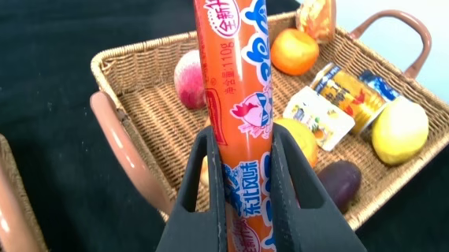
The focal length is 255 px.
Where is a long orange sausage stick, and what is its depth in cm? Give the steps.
Location: (237, 87)
Opposite edges: (214, 129), (273, 123)
Apparent size = sqrt((273 - 214)**2 + (129 - 123)**2) = 59 px
True size ~ 2.4 cm
Depth = focal length * true size / apparent size = 255 * 2.4 / 59 = 10.4 cm
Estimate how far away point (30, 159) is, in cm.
27.3
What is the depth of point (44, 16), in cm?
42.3
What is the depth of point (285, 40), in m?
0.392
